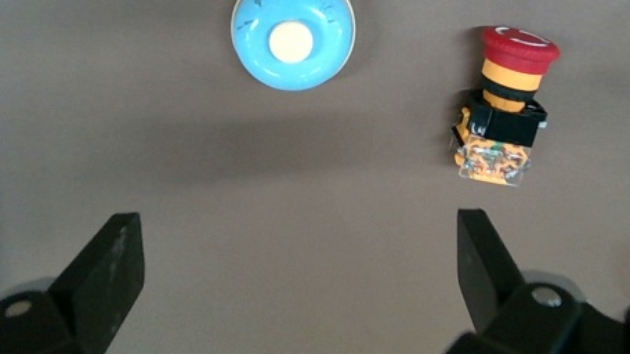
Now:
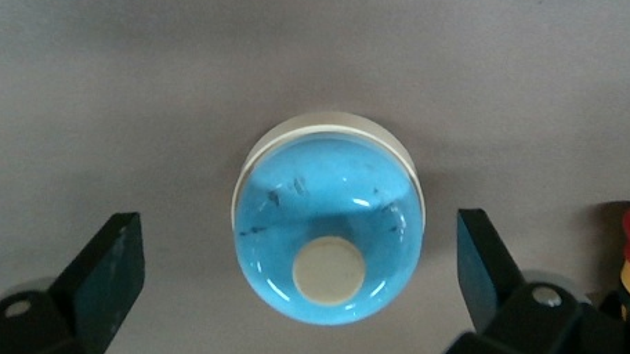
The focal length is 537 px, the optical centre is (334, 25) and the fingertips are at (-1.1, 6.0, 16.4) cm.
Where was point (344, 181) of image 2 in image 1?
out of view
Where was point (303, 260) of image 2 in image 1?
[275, 34]
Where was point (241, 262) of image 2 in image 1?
[238, 47]
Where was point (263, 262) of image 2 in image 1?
[251, 40]
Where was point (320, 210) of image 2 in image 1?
[286, 6]
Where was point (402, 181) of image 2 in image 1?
out of view
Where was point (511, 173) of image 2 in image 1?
[411, 8]
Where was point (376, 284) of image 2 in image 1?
[321, 53]
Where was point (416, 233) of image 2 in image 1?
[346, 27]
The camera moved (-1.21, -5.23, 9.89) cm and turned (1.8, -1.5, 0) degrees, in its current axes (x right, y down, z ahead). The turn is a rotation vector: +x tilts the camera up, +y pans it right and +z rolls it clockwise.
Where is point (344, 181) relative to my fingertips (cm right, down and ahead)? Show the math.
In image 1: out of view, so can't triangulate
Depth by eye ≈ 15.2 cm
Right of the camera = (x - centre x) * depth / focal length = (344 - 334) * 15.2 / 537 = 0.3 cm
Down from the camera = (y - centre y) * depth / focal length = (181 - 25) * 15.2 / 537 = 4.4 cm
From the fingertips = (right, down, depth) - fingertips = (0.3, 4.4, 15.2) - (-1.1, 6.0, 16.4) = (1.4, -1.6, -1.2) cm
If I closed now, would that point be between the fingertips? maybe
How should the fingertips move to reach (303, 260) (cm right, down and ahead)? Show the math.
In image 1: (275, 34)
Lens distortion: small
With the camera's turn undone = (275, 34) rotated by (-1.8, 1.5, 0) degrees = (289, 51)
Parallax in y = 51 - 260 = -209 px
Pixels from centre = 51 - 25 = 26 px
Depth = (focal length * move down - pixels from centre * move ahead) / parallax = (537 * (-5.23) - 26 * 9.89) / (-209) = (-2808.51 - 257.14) / (-209) = -3065.65 / (-209) = 14.7 cm
Right of the camera = (x - centre x) * depth / focal length = (303 - 334) * 14.7 / 537 = -0.8 cm
Down from the camera = (y - centre y) * depth / focal length = (260 - 25) * 14.7 / 537 = 6.4 cm
From the fingertips = (right, down, depth) - fingertips = (-0.8, 6.4, 14.7) - (-1.1, 6.0, 16.4) = (0.3, 0.4, -1.7) cm
If I closed now, would that point be between the fingertips? yes
